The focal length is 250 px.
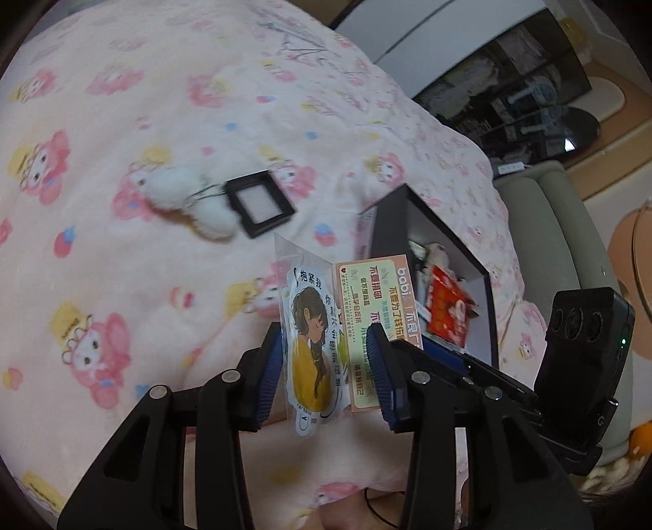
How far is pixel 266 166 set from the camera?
1.027ft

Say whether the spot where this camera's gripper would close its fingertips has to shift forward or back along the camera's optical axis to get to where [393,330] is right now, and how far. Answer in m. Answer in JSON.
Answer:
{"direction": "forward", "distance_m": 0.023}

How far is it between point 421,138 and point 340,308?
2.699 ft

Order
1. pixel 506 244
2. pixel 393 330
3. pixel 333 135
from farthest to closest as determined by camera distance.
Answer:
pixel 506 244 > pixel 333 135 > pixel 393 330

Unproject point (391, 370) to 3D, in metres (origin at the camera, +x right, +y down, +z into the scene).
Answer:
(0.024, 0.037, 0.082)

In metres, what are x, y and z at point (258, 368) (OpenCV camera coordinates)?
(-0.024, 0.037, 0.084)

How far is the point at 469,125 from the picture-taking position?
159.4 centimetres

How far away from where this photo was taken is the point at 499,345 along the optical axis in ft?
1.684

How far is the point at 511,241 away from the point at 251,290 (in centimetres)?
106.7

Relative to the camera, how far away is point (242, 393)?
0.241 feet

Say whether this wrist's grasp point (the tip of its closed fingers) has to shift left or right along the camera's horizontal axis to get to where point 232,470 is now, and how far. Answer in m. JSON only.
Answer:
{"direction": "left", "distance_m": 0.022}

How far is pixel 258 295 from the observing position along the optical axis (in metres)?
0.237

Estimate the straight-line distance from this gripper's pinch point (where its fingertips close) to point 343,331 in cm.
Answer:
3.3

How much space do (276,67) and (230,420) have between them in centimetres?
61.5

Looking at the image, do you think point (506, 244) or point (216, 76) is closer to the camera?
point (216, 76)

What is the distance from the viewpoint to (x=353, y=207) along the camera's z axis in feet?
1.129

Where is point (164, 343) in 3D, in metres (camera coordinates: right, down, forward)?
(-0.137, 0.065, 0.177)

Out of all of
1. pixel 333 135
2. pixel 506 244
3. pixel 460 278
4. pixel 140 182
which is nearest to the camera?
pixel 140 182

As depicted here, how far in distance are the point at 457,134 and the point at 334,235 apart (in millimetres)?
1185

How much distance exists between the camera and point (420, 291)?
368 millimetres

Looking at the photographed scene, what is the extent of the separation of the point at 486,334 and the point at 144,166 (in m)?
0.579

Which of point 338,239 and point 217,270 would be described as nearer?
point 217,270

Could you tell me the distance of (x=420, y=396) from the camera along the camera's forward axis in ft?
0.229

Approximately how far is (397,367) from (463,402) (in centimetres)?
2.8

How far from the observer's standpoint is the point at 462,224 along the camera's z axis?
59.9 cm

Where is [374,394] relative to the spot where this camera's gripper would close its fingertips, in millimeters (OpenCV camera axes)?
(33, 47, 14)

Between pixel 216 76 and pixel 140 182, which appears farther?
pixel 216 76
